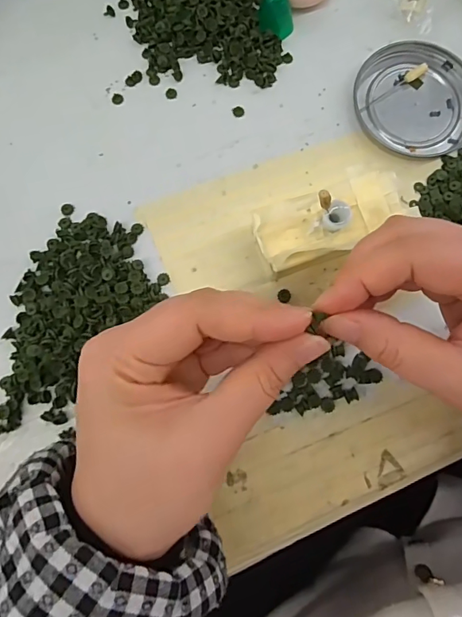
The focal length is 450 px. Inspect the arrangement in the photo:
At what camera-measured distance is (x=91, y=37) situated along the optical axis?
0.281 metres

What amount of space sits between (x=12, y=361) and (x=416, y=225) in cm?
22.3

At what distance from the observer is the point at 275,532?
0.853 ft

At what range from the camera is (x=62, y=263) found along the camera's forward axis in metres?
0.263

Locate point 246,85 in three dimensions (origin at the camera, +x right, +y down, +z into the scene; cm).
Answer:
(1.0, -14.4, 27.4)

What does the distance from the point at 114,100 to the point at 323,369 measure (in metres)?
0.209

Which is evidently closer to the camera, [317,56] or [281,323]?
[281,323]

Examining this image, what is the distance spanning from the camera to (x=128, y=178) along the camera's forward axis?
0.275 meters

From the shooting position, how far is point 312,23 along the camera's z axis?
0.901 ft

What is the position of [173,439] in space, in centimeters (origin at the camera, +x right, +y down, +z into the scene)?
(-1.9, 4.4, 17.3)

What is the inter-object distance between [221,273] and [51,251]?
99 millimetres

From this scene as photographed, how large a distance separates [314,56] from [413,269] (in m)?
0.188

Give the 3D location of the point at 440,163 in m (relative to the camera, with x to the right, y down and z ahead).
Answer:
(0.131, -0.090, 0.263)

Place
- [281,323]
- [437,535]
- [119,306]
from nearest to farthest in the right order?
1. [281,323]
2. [119,306]
3. [437,535]

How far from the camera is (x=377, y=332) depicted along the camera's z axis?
17.7 centimetres

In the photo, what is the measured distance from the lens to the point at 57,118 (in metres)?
0.280

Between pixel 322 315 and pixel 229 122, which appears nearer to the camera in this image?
pixel 322 315

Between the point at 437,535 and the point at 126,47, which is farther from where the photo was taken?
the point at 437,535

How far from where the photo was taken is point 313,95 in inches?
10.71

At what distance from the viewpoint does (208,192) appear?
0.889 feet

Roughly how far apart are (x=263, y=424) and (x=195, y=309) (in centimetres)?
11.3

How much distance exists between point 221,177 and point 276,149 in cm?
4.0

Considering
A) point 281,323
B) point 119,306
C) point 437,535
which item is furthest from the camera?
point 437,535
